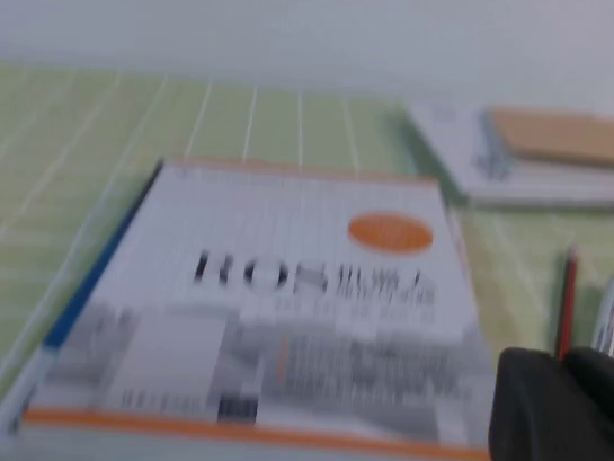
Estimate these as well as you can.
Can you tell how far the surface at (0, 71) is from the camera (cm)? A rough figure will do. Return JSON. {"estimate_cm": 71}
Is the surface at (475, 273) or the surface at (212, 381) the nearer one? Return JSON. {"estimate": "surface at (212, 381)"}
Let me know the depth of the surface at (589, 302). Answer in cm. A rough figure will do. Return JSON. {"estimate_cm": 42}
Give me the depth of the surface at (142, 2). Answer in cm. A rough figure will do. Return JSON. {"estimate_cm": 71}
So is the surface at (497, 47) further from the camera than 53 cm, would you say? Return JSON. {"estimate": true}
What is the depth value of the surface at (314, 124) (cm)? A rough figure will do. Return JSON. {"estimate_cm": 66}
